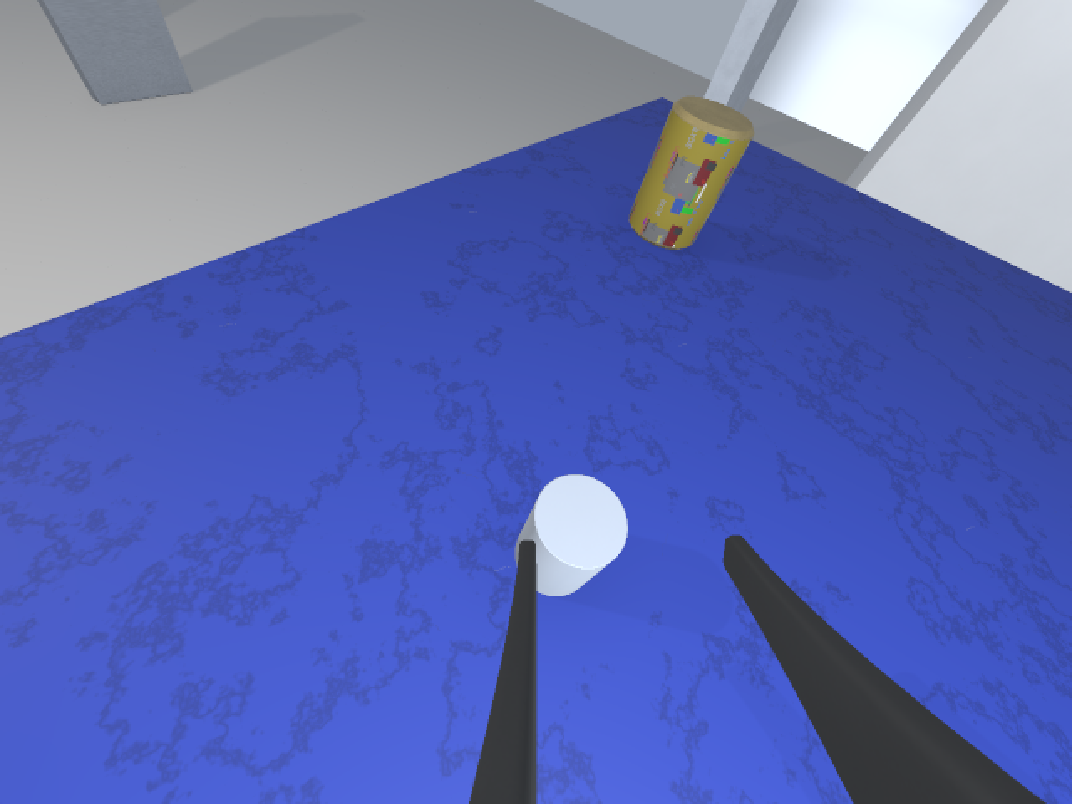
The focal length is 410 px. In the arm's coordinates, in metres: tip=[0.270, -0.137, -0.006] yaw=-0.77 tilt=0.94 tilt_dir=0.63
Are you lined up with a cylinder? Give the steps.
Cylinder: at (573, 533)
Where the gripper would land, going straight down: (563, 605)
Error right in the picture ≈ -0.008 m, ignoring height (the point only appears right of the landing spot because of the viewpoint)
Error up in the picture ≈ 0.017 m
Picture right, in the arm's axes = (cos(yaw), sin(yaw)) = (cos(-0.77), sin(-0.77)) = (0.718, -0.696)
Picture up, in the arm's axes = (-sin(yaw), cos(yaw)) = (0.696, 0.718)
Move = error right × picture right + error up × picture up = -0.008 × (0.718, -0.696) + 0.017 × (0.696, 0.718) = (0.006, 0.018) m
Target = tip + move = (0.270, -0.137) + (0.006, 0.018) = (0.276, -0.119) m
Length of the move = √(0.006² + 0.018²) = 0.019 m
Lined up (within 0.02 m)? 0.019 < 0.02, so yes
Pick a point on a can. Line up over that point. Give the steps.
Can: at (689, 171)
Where the gripper would land, going straight down: (563, 605)
Error right in the picture ≈ 0.113 m
Error up in the picture ≈ 0.331 m
Picture right, in the arm's axes = (cos(yaw), sin(yaw)) = (cos(-0.77), sin(-0.77)) = (0.718, -0.696)
Picture up, in the arm's axes = (-sin(yaw), cos(yaw)) = (0.696, 0.718)
Move = error right × picture right + error up × picture up = 0.113 × (0.718, -0.696) + 0.331 × (0.696, 0.718) = (0.312, 0.159) m
Target = tip + move = (0.270, -0.137) + (0.312, 0.159) = (0.582, 0.022) m
Length of the move = √(0.312² + 0.159²) = 0.350 m
Lined up to begin with (within 0.02 m)? 0.350 ≥ 0.02, so no
